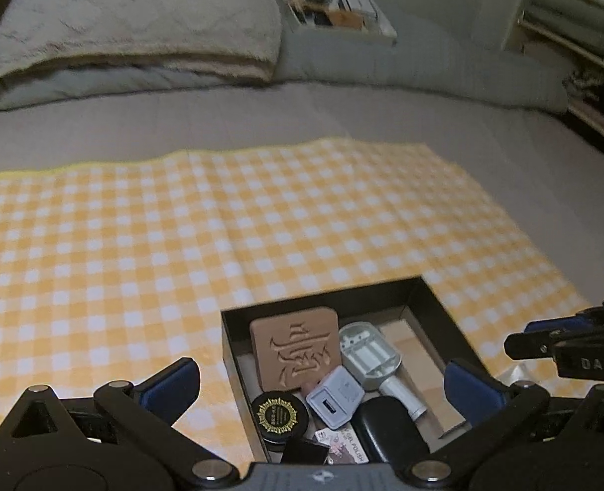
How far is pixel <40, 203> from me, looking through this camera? 16.5 inches
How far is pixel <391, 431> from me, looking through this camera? 10.2 inches
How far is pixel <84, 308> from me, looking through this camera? 12.9 inches
